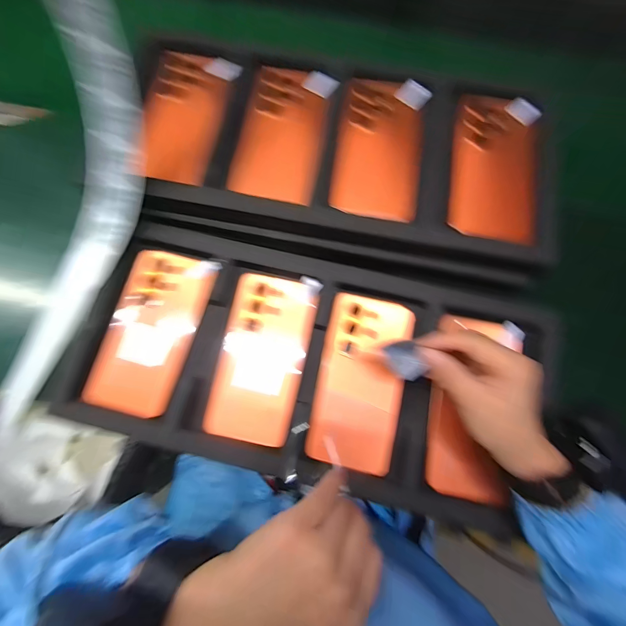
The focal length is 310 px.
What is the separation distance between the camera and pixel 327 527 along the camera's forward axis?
191 millimetres

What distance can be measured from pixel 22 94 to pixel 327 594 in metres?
0.834

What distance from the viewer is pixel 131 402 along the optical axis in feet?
1.020

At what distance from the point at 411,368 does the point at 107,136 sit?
0.337 metres

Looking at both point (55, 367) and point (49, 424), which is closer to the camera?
point (55, 367)

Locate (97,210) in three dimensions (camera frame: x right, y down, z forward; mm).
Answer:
(-218, -103, 314)

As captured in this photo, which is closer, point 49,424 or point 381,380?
point 381,380

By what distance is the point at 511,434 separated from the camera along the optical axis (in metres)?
0.240

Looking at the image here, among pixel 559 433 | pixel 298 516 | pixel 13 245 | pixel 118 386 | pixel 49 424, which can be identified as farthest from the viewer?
pixel 13 245

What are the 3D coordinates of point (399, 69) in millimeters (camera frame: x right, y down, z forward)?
(126, -355, 453)

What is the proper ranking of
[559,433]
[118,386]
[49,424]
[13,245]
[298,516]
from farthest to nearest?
1. [13,245]
2. [49,424]
3. [118,386]
4. [559,433]
5. [298,516]

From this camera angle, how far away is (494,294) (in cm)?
33.2

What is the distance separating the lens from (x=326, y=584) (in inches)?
6.72

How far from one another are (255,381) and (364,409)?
0.114m

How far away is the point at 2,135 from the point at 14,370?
467 mm

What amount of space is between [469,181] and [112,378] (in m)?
0.424

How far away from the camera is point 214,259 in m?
0.342

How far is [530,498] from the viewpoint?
250 mm

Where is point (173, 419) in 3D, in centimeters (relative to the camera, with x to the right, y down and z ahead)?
(-13.7, 10.5, 30.6)

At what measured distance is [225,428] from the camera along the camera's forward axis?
1.003 ft

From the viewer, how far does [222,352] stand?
0.322 metres

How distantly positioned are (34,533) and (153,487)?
401 mm

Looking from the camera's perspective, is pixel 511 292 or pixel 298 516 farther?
pixel 511 292
